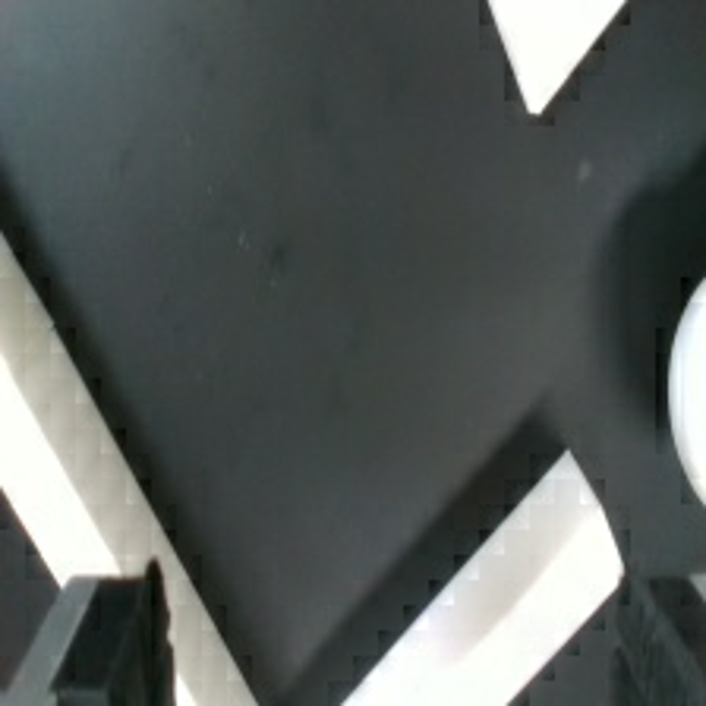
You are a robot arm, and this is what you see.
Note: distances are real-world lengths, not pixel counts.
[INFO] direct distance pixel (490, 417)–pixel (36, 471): 17.1 cm
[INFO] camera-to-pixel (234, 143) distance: 18.8 cm
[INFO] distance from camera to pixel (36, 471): 17.3 cm
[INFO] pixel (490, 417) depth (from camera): 21.0 cm
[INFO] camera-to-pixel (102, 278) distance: 19.4 cm
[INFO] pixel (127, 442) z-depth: 20.6 cm
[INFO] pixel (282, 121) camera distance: 18.7 cm
